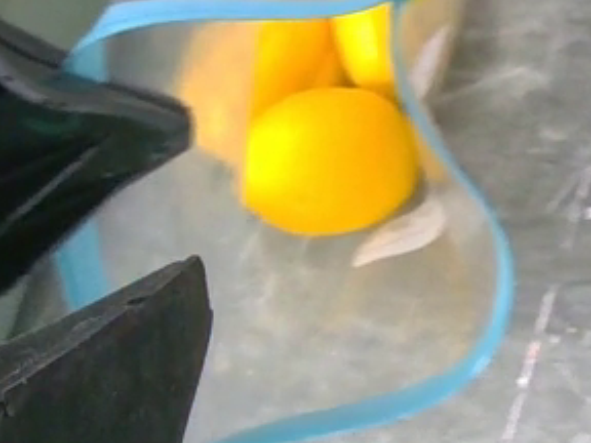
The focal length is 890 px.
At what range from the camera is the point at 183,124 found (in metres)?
0.278

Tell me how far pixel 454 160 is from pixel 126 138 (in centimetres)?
21.4

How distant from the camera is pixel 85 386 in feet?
0.374

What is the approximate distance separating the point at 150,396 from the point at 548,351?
0.298 meters

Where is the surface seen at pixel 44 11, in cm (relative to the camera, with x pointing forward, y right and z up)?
(52.0, -13.3, 11.6)

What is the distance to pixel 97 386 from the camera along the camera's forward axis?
117mm

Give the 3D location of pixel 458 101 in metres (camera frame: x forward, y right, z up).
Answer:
(0.435, 0.081, 0.060)

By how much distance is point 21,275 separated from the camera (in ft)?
0.844

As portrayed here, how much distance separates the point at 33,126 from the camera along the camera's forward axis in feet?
0.758

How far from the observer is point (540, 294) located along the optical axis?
1.317 ft

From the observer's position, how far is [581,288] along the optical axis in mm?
390

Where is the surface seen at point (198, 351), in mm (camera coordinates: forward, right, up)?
(155, -15, -21)

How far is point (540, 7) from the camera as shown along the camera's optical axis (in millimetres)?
412

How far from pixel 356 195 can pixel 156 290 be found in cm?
26.8

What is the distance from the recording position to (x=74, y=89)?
232mm
